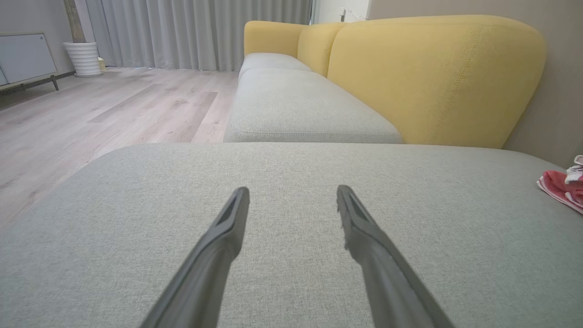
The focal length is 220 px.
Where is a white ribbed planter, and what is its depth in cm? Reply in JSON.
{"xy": [84, 57], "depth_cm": 240.7}
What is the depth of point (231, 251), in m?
0.082
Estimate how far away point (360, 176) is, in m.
0.357
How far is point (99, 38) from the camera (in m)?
2.955
